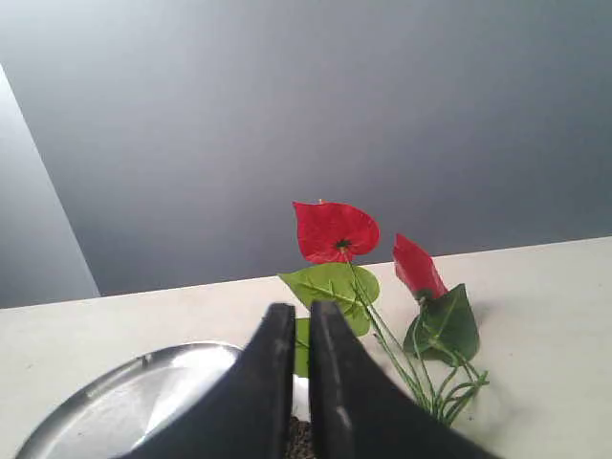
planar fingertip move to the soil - right: 0.1 centimeters, down: 19.3 centimeters
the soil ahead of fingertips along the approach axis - 15.2 centimeters
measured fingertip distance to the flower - 42.2 centimeters
